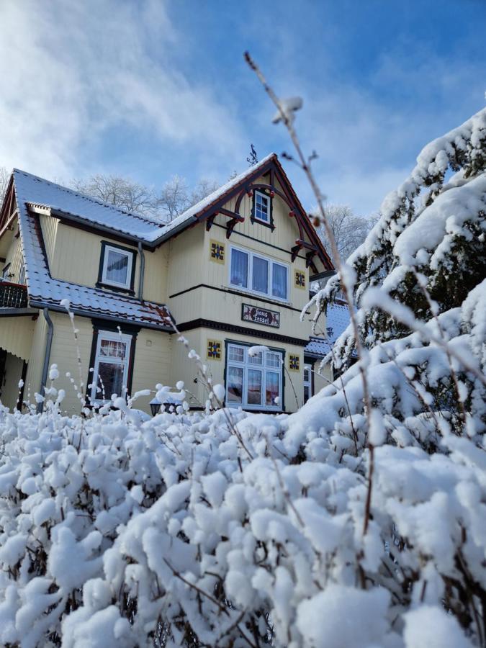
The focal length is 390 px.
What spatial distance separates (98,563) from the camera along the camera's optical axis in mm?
1631

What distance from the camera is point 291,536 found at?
1.12 meters

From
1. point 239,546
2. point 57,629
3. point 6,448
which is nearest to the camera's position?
point 239,546

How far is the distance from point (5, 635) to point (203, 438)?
1.26 metres

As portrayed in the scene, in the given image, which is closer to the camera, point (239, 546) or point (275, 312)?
point (239, 546)

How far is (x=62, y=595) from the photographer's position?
1.61 metres

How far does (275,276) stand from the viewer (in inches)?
553

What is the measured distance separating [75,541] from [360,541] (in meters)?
1.27

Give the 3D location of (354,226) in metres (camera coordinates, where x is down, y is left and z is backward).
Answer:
(-8.02, -9.17, -32.41)

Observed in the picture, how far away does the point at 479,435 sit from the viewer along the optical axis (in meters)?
2.38

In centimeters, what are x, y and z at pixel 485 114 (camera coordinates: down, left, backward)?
(-209, -242, -393)

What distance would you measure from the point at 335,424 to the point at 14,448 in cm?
217

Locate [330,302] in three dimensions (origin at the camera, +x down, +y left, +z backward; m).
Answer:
(-0.26, -1.04, -4.67)

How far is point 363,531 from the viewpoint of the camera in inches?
40.1

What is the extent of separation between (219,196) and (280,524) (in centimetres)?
1225

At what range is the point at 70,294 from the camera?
35.1 ft

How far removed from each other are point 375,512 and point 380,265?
3762mm

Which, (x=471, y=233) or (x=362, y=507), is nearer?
(x=362, y=507)

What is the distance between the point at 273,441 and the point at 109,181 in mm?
31637

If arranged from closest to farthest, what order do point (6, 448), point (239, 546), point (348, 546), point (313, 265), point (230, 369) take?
point (348, 546)
point (239, 546)
point (6, 448)
point (230, 369)
point (313, 265)

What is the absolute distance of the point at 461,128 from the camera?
407 cm

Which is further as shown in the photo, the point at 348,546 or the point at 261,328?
the point at 261,328

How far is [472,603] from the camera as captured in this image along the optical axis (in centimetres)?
96
